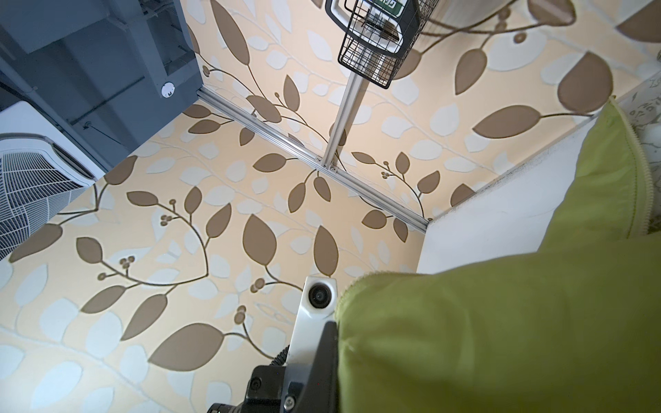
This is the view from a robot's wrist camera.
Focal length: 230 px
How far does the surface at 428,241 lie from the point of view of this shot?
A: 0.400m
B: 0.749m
B
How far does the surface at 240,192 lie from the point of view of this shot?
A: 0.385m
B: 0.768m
B
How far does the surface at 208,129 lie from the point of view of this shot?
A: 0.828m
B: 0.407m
A
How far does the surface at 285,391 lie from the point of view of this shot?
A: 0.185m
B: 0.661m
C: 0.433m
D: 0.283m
A
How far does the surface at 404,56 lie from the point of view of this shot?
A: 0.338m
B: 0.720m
A
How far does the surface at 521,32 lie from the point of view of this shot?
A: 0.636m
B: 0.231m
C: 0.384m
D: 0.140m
C
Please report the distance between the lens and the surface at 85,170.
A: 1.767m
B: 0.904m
A
